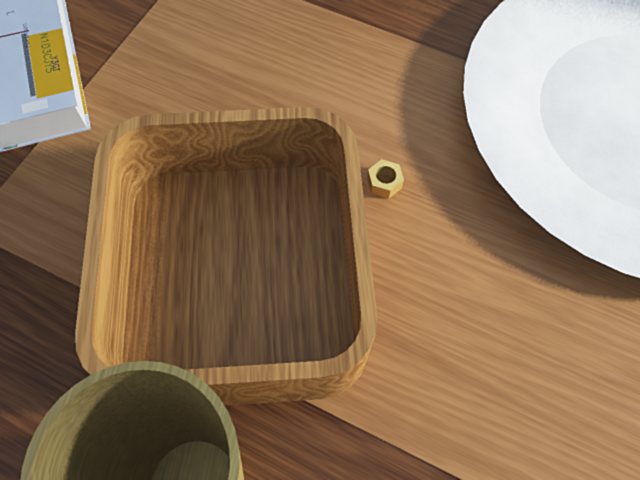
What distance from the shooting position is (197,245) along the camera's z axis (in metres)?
0.341

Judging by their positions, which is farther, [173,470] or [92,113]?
[92,113]

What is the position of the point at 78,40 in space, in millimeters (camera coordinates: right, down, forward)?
(-168, -139, 411)

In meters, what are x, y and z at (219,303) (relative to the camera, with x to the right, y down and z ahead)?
(-0.055, 0.035, 0.326)

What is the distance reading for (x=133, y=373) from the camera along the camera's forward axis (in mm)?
202

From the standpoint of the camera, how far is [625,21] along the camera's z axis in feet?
1.359

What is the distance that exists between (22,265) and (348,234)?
18.8cm

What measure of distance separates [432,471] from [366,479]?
0.033 m

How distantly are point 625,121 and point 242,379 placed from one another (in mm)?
295

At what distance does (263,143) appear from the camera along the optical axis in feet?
1.113

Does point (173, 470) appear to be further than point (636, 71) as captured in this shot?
No

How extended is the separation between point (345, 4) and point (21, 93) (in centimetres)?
22.7

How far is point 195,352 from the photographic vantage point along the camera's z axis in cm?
31.4

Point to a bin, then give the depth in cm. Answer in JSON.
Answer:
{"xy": [230, 253], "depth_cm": 33.9}

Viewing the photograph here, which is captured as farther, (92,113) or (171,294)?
(92,113)

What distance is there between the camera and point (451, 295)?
0.333 metres

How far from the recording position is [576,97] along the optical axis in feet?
1.276

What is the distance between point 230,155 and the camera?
34.8 centimetres
